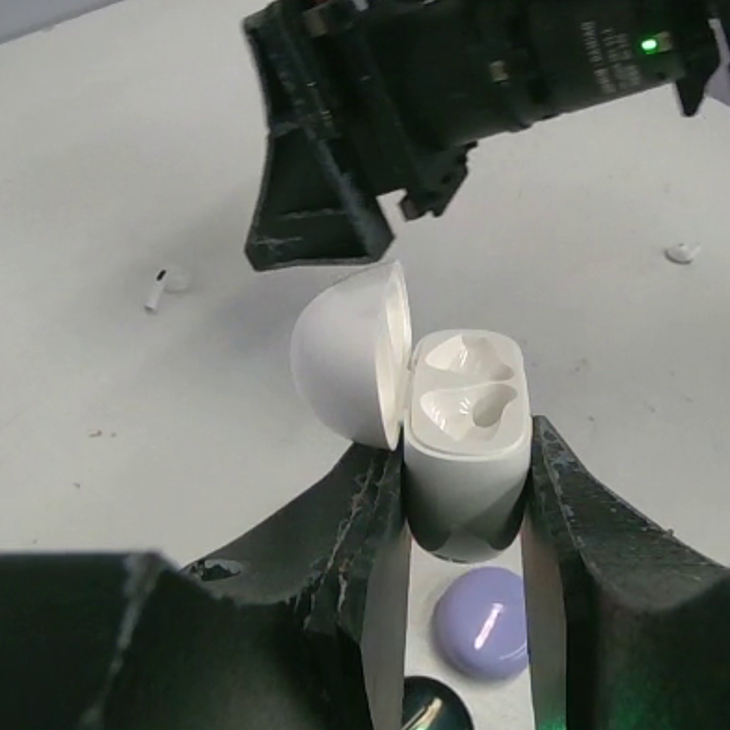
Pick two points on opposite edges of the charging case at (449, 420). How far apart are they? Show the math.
Real span ≈ 4.8 cm
Edges: (339, 281), (521, 510)
Span in pixels = √((521 - 339)² + (510 - 281)²) = 293 px
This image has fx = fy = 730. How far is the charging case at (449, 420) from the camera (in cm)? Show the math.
Depth = focal length · real span / span in pixels = 730 · 4.8 / 293 = 12.0 cm
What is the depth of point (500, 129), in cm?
28.5
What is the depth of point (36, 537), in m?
0.32
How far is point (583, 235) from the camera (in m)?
0.54
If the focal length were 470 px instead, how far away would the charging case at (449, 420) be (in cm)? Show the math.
Depth = focal length · real span / span in pixels = 470 · 4.8 / 293 = 7.7 cm
